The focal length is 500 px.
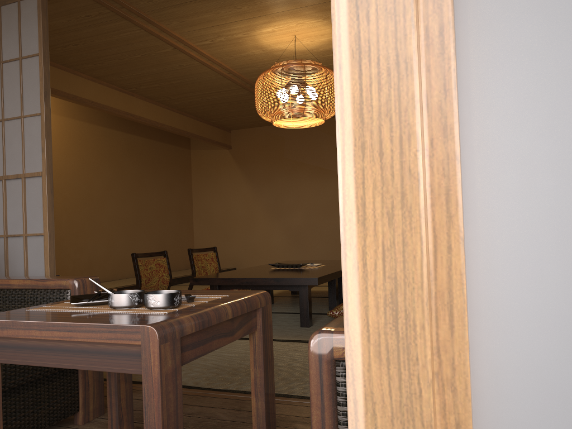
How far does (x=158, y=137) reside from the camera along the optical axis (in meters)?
8.10

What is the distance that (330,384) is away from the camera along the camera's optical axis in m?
0.67

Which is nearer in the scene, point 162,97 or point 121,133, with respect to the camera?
point 162,97

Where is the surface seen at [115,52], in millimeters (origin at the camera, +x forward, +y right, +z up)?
(4856, -1673, 1688)

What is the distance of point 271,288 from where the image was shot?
357cm

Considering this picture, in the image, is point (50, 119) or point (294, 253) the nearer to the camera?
point (50, 119)

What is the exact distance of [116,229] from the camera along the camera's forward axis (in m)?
7.05

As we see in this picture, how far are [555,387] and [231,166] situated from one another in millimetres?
6373

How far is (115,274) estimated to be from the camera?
23.0 ft

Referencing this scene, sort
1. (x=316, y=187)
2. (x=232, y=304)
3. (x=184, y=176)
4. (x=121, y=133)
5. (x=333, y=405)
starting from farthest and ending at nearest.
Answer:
(x=184, y=176) → (x=316, y=187) → (x=121, y=133) → (x=232, y=304) → (x=333, y=405)

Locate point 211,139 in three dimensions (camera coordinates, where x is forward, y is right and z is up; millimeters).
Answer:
(8046, -1202, 1372)

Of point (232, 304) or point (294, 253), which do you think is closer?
point (232, 304)

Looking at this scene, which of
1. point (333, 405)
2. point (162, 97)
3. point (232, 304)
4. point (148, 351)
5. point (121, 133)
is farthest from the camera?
point (121, 133)

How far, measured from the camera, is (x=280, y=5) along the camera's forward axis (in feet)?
13.1

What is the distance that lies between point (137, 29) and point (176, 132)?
9.15ft

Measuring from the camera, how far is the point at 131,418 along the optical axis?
5.21 feet

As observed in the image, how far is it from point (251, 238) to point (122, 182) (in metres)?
2.39

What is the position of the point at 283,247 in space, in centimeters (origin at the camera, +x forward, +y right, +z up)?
(833, -4, -38)

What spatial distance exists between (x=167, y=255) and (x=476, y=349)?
2746mm

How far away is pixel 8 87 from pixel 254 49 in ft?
7.40

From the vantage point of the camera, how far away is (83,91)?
5.44 m

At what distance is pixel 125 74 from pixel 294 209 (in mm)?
3646

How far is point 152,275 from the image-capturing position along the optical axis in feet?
14.3
